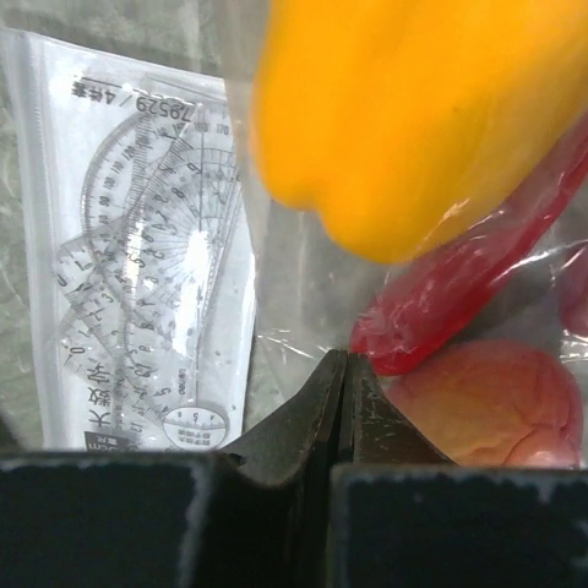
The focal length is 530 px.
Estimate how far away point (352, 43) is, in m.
0.099
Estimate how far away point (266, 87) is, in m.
0.114
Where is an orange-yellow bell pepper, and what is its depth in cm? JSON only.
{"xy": [420, 94], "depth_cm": 9.8}
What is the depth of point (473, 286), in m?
0.168
